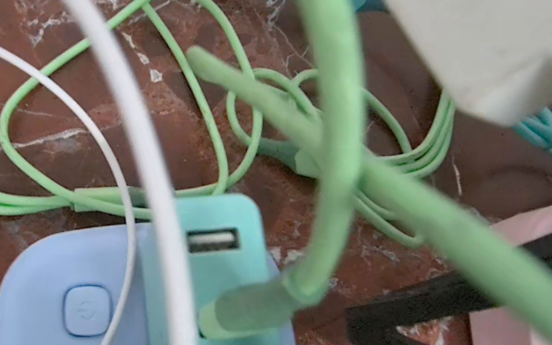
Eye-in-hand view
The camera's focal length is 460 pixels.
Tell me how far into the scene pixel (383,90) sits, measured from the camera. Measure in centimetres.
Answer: 24.4 cm.
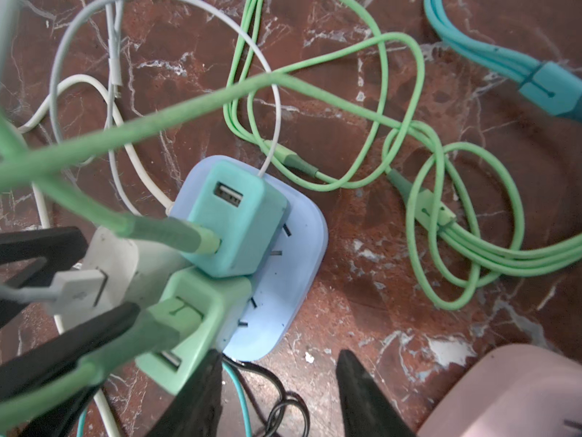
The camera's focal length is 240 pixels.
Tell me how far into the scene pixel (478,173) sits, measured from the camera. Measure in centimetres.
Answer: 14.4 cm.
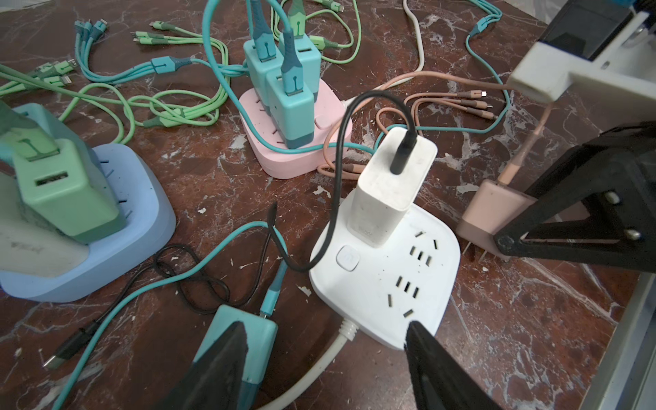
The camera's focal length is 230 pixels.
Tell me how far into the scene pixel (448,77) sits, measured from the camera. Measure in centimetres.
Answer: 31.5 cm.
